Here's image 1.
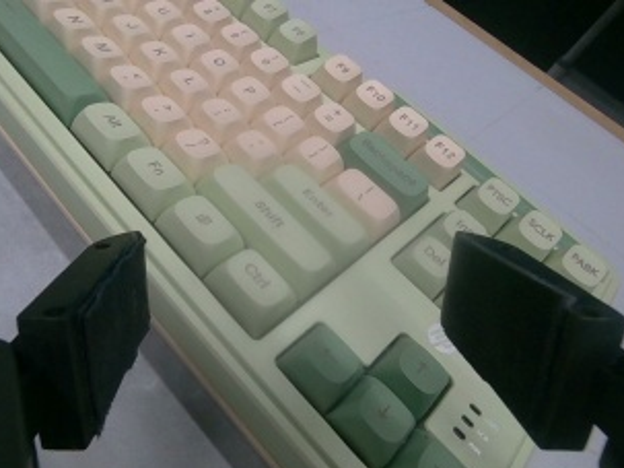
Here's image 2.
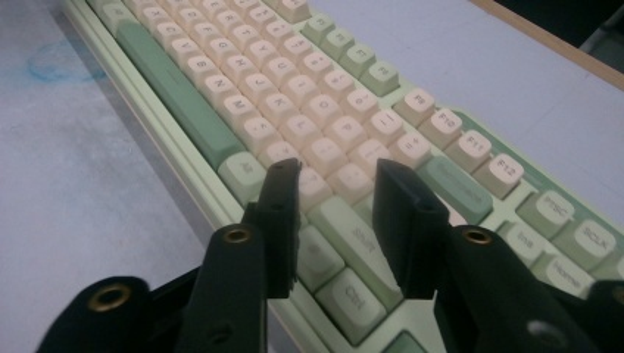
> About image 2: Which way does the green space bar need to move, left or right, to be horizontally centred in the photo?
Right.
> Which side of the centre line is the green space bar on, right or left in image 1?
Left.
